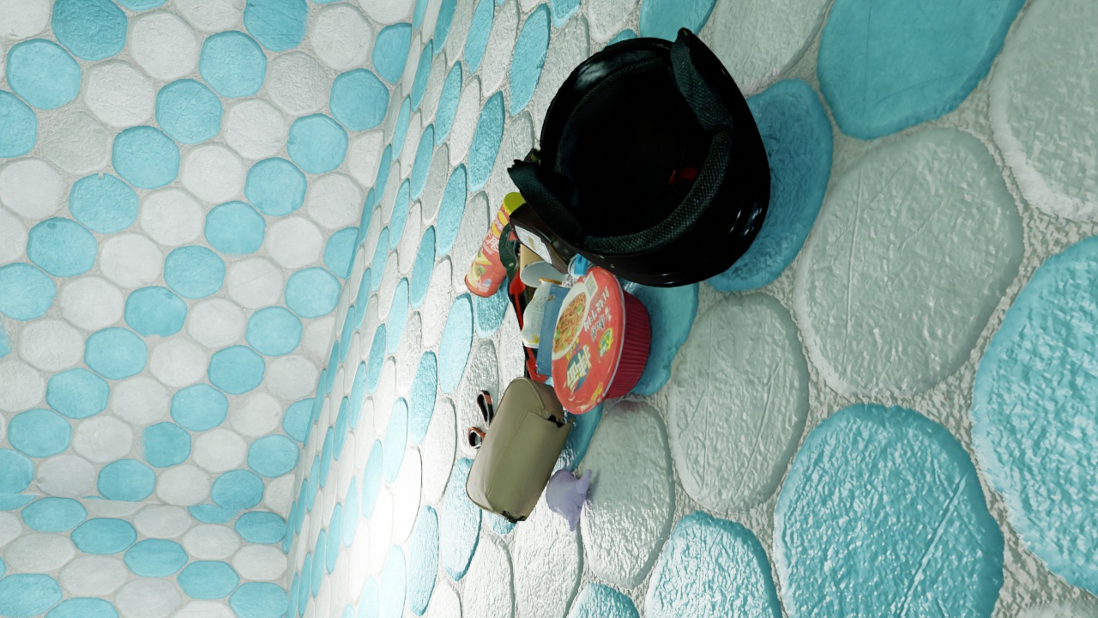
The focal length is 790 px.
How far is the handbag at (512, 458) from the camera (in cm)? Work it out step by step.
Edges: (516, 377), (516, 522)
Actual size ≈ 21.2 cm
Apparent size = 522 − 377 = 145 px
Depth = focal length × actual size ÷ apparent size = 790 × 21.2 ÷ 145 = 115.5 cm
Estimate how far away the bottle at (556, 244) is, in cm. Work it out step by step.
Edges: (522, 205), (608, 269)
Actual size ≈ 15.3 cm
Apparent size = √((608 − 522)² + (269 − 205)²) = 107 px
Depth = focal length × actual size ÷ apparent size = 790 × 15.3 ÷ 107 = 113.0 cm
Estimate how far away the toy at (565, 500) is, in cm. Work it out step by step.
Edges: (589, 469), (569, 530)
Actual size ≈ 8.7 cm
Apparent size = √((589 − 569)² + (530 − 469)²) = 64 px
Depth = focal length × actual size ÷ apparent size = 790 × 8.7 ÷ 64 = 107.4 cm
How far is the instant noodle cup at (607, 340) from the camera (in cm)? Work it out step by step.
Edges: (597, 265), (585, 413)
Actual size ≈ 19.2 cm
Apparent size = √((597 − 585)² + (413 − 265)²) = 148 px
Depth = focal length × actual size ÷ apparent size = 790 × 19.2 ÷ 148 = 102.5 cm
